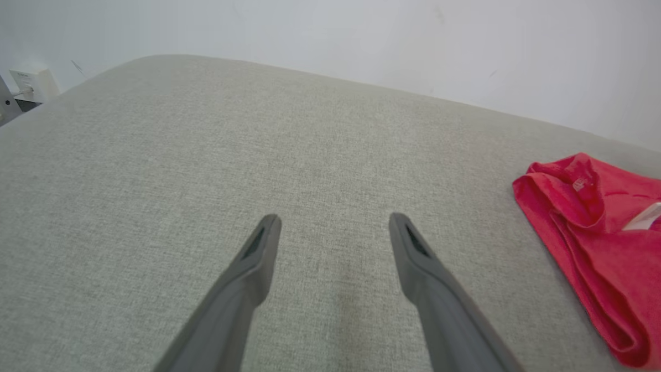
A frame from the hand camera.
| farthest of point (146, 40) and point (68, 256) | Point (146, 40). |
| closer to camera (point (383, 150) vs point (93, 89)) | Point (383, 150). |
| measured depth of point (207, 263) | 151mm. |
| point (96, 241) z-depth | 151mm. |
| point (283, 273) depth (from camera) | 153mm. |
| Distance (point (283, 273), point (93, 89)) | 312mm. |
